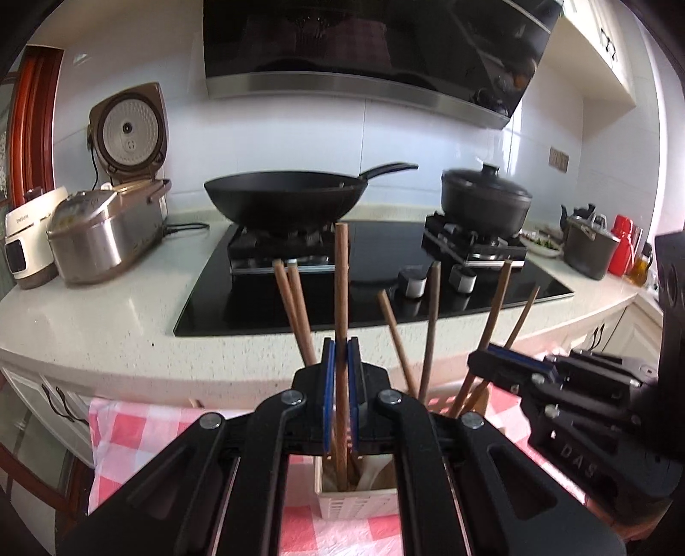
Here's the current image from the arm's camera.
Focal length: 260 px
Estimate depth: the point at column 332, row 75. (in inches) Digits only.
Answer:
19.9
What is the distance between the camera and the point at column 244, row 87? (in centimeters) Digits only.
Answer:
49.4
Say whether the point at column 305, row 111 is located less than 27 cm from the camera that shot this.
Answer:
No.
